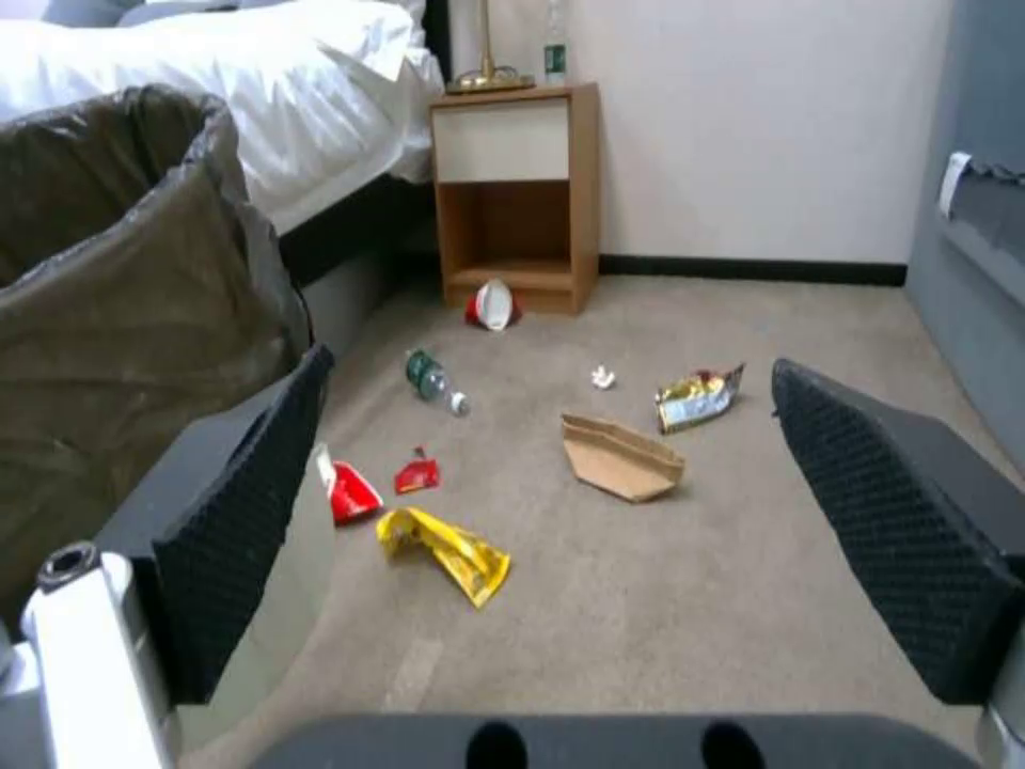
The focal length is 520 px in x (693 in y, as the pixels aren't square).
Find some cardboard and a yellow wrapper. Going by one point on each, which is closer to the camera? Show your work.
Cardboard: at (620, 458), depth ≈ 81.3 cm
Yellow wrapper: at (443, 550), depth ≈ 67.4 cm
Compare the depths: 67.4 < 81.3
Answer: yellow wrapper
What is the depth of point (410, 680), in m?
0.568
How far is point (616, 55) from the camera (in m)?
1.386
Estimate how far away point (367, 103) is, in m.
1.091
